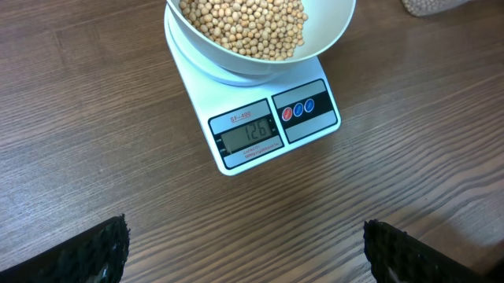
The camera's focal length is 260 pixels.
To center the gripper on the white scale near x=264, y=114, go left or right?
right

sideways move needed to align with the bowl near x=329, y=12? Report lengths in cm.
right 7.3 centimetres

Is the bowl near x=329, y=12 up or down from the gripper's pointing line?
up

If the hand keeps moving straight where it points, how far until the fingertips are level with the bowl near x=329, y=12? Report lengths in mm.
199 millimetres

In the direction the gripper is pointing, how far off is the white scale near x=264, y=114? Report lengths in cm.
18.4 centimetres

